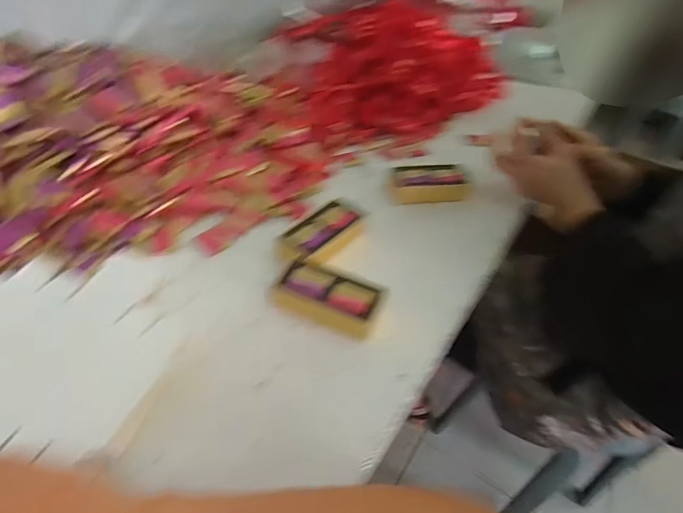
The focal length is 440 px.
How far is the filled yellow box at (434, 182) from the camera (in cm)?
66.1
